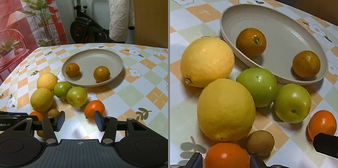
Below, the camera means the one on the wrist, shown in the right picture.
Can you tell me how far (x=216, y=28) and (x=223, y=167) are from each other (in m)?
0.240

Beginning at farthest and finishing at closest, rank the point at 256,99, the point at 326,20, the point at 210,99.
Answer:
the point at 326,20 > the point at 256,99 > the point at 210,99

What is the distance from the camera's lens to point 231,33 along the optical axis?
31.1 cm

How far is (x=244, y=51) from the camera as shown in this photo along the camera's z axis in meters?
0.272

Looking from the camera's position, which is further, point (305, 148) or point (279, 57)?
point (279, 57)

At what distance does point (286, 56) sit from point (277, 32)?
63mm

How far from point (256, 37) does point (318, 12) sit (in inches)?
21.12

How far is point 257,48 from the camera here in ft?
0.881

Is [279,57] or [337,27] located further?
[337,27]

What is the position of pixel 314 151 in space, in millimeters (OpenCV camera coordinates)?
(79, 84, 239)

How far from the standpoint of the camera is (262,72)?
228 millimetres

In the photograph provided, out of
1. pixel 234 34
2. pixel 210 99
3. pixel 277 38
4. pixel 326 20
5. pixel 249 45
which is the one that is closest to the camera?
pixel 210 99

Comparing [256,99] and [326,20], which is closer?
[256,99]

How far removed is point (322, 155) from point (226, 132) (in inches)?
5.80

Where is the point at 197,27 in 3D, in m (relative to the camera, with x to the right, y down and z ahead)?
(-0.088, -0.092, 0.305)

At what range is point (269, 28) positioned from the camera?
0.372 meters

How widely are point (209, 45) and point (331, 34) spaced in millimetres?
413

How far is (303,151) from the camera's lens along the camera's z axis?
23.3 centimetres

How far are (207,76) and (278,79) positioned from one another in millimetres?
100

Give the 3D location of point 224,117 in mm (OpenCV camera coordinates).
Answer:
(-24, 27, 163)

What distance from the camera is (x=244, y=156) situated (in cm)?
15.5

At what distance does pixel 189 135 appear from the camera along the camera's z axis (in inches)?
7.44

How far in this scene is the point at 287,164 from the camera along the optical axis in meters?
0.213
